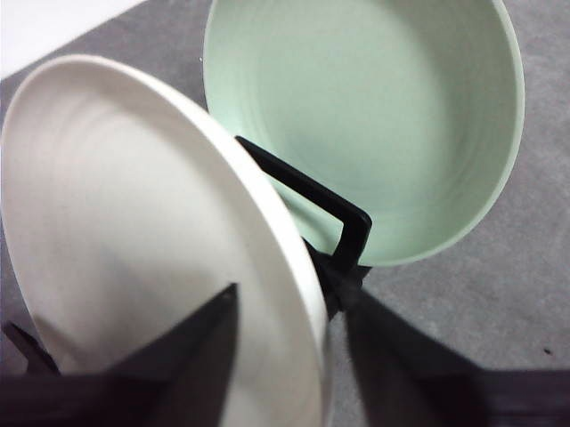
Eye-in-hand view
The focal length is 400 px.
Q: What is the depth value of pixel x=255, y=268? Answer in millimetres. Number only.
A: 142
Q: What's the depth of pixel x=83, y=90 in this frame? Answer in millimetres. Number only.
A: 159
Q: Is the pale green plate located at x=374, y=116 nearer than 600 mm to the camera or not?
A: yes
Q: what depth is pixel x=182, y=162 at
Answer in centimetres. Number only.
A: 15.3
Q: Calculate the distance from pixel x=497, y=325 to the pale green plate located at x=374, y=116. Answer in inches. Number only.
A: 6.3
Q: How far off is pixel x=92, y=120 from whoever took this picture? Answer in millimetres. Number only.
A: 171
